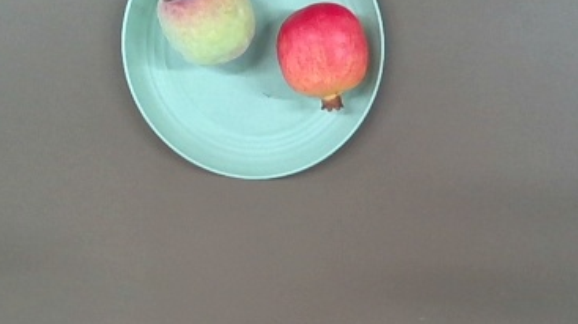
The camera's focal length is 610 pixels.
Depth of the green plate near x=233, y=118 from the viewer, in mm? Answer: 560 mm.
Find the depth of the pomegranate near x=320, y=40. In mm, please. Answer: 474 mm.
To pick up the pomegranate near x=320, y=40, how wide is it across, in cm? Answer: 7.7 cm.
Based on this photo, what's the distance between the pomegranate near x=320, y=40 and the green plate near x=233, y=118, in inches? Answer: 4.9 in.
